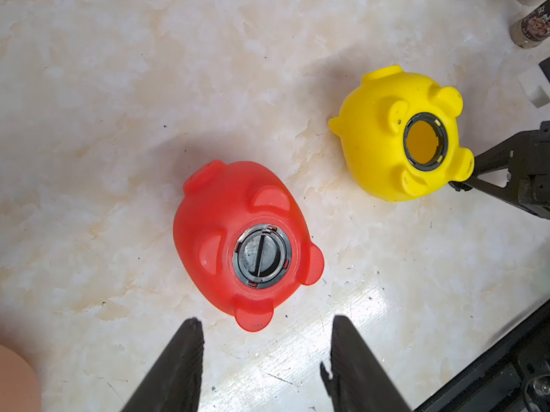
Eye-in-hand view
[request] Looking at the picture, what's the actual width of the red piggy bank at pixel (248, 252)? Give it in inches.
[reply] I'd say 4.5in.
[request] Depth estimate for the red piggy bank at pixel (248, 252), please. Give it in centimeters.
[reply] Looks like 22.6cm.
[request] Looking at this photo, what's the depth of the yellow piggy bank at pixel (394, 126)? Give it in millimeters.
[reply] 247mm from the camera.
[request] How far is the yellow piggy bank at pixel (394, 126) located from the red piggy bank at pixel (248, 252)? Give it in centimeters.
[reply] That's roughly 14.5cm.
